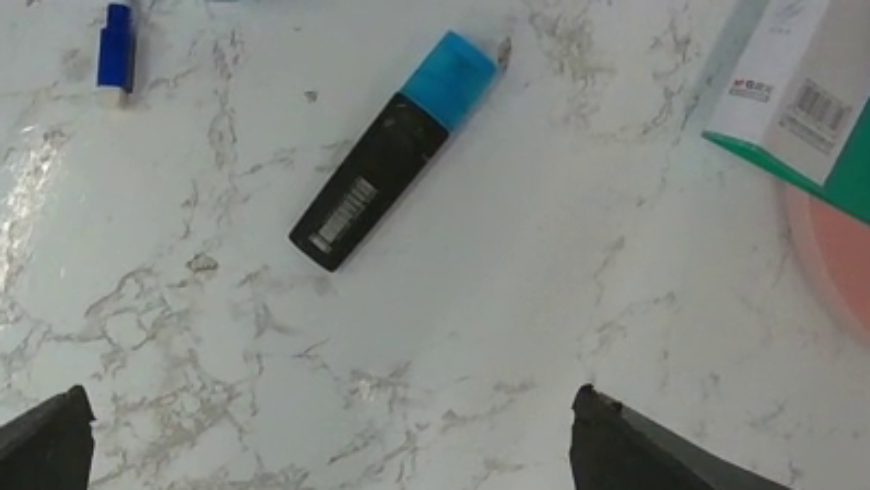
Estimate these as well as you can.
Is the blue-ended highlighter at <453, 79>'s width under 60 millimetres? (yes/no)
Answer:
Yes
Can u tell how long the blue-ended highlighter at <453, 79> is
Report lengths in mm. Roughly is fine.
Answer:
104
